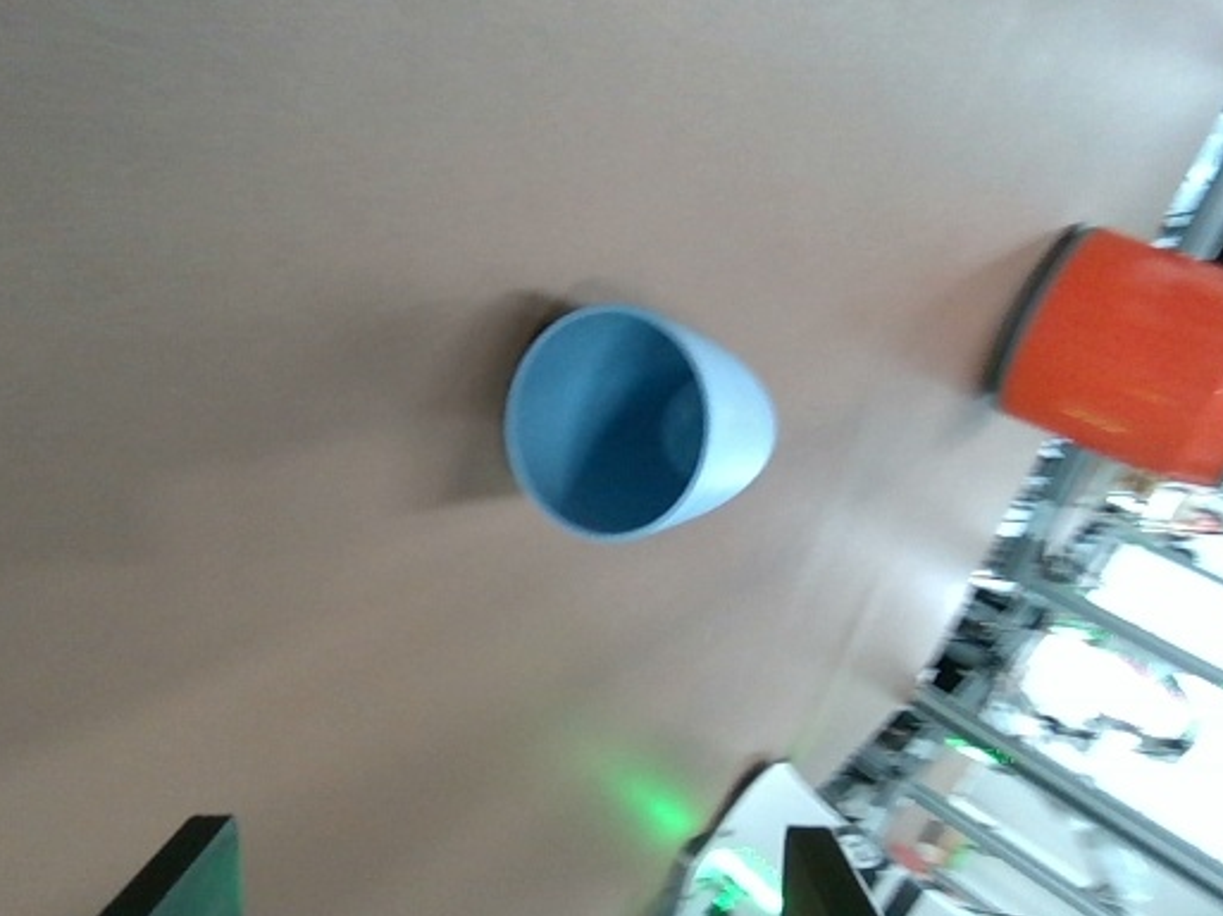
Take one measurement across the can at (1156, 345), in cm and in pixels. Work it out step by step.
Real size ≈ 16.8 cm
Endpoints: (1109, 456), (1193, 258)
Apparent size = sqrt((1193 - 1109)^2 + (456 - 258)^2) = 215 px
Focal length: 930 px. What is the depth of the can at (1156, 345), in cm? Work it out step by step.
Depth = focal length * real size / apparent size = 930 * 16.8 / 215 = 72.7 cm
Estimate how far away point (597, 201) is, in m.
0.311
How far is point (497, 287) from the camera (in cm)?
29.5
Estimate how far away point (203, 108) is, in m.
0.199
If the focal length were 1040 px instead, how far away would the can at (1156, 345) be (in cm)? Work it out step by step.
Depth = focal length * real size / apparent size = 1040 * 16.8 / 215 = 81.3 cm
